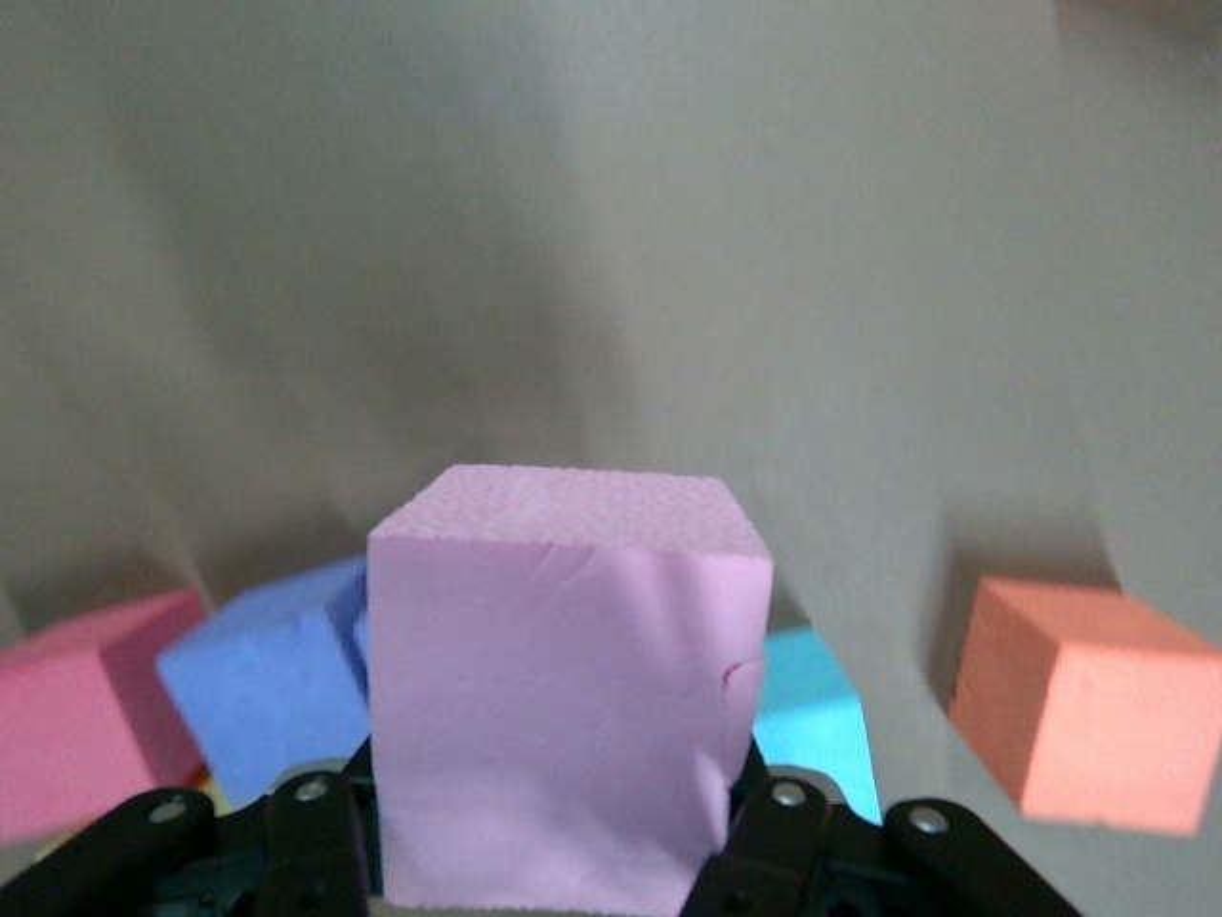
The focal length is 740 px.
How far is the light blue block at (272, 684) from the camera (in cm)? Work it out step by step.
Real size: about 6.3 cm
Edges: (188, 725), (355, 646)
Apparent size = sqrt((355 - 188)^2 + (725 - 646)^2) = 185 px
Distance from the camera = focal length * real size / apparent size = 740 * 6.3 / 185 = 25.2 cm
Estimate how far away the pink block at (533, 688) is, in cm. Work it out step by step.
Real size: about 5.9 cm
Edges: (372, 683), (757, 697)
Apparent size = sqrt((757 - 372)^2 + (697 - 683)^2) = 385 px
Distance from the camera = focal length * real size / apparent size = 740 * 5.9 / 385 = 11.3 cm
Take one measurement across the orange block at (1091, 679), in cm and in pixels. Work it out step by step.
Real size: about 8.5 cm
Edges: (1074, 821), (1103, 592)
Apparent size = sqrt((1103 - 1074)^2 + (821 - 592)^2) = 231 px
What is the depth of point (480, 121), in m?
0.261
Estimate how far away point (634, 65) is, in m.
0.256
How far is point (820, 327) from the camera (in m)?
0.273
